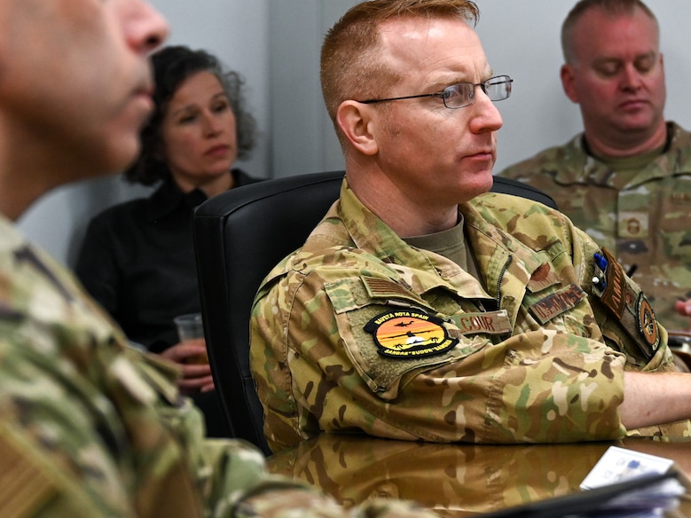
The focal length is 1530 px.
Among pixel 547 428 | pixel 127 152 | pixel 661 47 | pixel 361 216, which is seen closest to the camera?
pixel 127 152

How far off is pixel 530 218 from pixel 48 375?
1.60 meters

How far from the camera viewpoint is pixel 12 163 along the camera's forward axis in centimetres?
100

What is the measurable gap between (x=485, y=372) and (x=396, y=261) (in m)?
0.33

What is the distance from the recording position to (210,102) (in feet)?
12.6

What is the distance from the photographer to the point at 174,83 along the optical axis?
3830mm

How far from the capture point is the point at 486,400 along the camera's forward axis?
5.88 feet

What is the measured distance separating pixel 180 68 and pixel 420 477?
2.42 m

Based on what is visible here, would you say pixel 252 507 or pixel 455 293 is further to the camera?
pixel 455 293

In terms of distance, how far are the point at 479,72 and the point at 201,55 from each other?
1754mm

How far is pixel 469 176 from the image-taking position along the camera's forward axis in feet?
7.10

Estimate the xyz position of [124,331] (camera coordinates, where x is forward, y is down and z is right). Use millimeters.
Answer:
(3855, 180, -552)

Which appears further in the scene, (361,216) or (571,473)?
(361,216)

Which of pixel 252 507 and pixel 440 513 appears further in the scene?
pixel 440 513

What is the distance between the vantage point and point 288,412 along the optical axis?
198 centimetres

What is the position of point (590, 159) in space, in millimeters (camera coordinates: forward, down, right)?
(3845, -252, 620)

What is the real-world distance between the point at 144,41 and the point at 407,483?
0.67 meters

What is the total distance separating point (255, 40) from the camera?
4.21 m

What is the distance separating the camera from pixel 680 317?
356 centimetres

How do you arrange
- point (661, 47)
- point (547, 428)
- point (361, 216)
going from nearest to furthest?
point (547, 428) < point (361, 216) < point (661, 47)

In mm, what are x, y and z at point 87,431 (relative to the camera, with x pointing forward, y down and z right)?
(833, 93, -139)

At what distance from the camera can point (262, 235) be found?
219cm

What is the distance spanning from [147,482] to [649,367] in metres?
1.42
